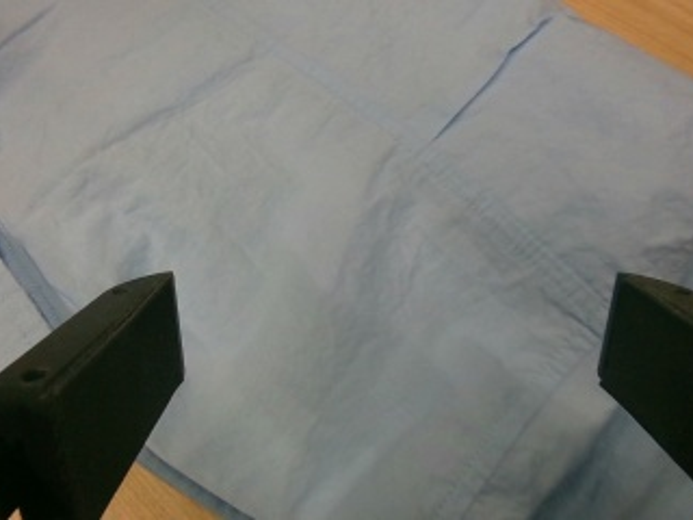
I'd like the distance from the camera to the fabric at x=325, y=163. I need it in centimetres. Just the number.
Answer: 17.2
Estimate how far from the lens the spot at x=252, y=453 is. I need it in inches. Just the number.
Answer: 5.3
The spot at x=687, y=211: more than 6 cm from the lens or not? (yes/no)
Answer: Yes.
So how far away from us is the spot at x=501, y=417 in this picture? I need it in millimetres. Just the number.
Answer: 136
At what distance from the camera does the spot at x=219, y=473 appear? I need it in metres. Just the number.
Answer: 0.132
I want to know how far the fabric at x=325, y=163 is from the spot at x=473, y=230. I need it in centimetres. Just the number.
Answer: 5.8
